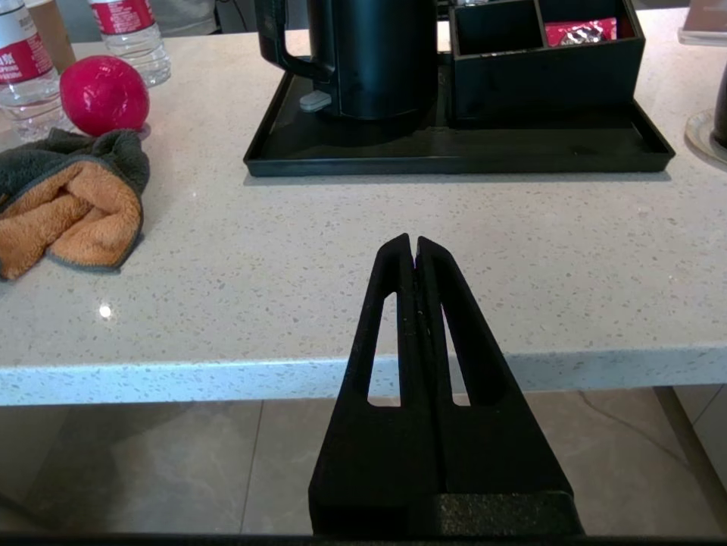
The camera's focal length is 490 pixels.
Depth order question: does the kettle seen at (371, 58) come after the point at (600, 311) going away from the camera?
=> Yep
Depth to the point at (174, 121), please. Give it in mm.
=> 562
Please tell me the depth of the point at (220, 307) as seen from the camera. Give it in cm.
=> 34.7
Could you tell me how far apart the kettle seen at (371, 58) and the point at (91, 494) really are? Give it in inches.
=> 46.7
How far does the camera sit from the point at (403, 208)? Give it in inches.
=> 16.3
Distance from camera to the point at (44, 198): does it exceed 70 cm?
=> Nope
